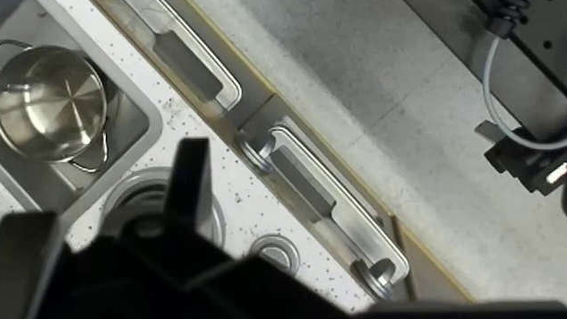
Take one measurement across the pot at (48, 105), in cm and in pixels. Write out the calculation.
Physical size ≈ 12.9 cm
Edges: (47, 161), (52, 46)
Size in pixels = √((52 - 47)² + (161 - 46)²) = 115 px
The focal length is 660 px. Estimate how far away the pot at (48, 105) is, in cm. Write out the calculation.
Depth = focal length · physical size / size in pixels = 660 · 12.9 / 115 = 74.0 cm
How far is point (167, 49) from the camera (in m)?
0.80
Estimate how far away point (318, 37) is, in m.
1.25
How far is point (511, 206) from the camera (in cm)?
121.8
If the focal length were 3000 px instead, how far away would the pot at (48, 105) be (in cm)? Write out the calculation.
Depth = focal length · physical size / size in pixels = 3000 · 12.9 / 115 = 336.5 cm
